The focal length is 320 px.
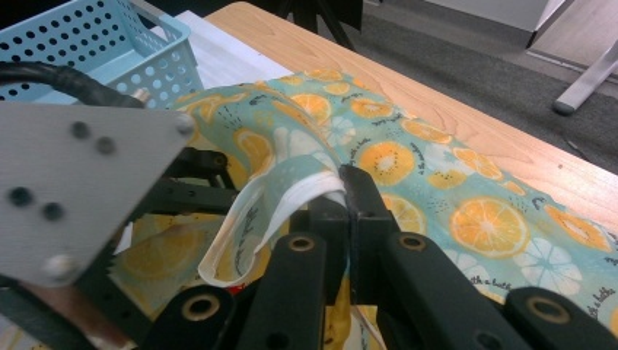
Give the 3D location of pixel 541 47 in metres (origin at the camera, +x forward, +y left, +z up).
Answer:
(1.325, -0.983, 0.536)

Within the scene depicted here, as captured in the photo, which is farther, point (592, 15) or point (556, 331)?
point (592, 15)

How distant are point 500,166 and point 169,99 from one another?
0.339m

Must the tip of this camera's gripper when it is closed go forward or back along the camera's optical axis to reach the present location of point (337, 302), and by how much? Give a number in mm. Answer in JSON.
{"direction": "back", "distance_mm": 31}

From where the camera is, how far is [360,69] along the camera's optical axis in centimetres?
41.1

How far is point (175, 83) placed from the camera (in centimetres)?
32.9

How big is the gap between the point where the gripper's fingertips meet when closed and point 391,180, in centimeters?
17.0

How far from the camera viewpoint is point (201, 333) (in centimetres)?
5.0

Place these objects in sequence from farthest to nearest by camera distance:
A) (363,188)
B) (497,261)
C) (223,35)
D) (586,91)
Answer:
(586,91), (223,35), (497,261), (363,188)

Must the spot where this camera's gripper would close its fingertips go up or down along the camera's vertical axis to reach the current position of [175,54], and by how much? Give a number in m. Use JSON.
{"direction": "up", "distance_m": 0.125}

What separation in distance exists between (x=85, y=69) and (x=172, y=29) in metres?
0.195

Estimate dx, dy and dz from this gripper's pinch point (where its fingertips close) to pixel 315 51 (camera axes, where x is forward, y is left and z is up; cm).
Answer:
(33.2, -0.1, 17.9)

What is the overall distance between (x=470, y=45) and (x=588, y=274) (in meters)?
1.432

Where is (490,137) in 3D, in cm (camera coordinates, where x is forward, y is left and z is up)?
(32.4, -18.7, 3.8)

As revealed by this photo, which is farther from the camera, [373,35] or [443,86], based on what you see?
[373,35]

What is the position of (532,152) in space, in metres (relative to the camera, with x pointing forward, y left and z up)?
(0.308, -0.220, 0.022)

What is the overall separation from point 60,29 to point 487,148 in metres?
0.518

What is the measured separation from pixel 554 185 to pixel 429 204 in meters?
0.130

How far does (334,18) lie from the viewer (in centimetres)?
132.4

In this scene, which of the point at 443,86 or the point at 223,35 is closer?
the point at 223,35

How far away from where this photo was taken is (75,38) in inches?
15.99

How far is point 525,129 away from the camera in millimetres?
1099

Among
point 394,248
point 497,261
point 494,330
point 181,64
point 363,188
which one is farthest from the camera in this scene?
point 181,64

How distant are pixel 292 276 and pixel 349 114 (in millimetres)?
281

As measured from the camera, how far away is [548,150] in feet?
1.007

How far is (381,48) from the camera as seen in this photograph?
1.455 metres

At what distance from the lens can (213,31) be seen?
1.554 feet
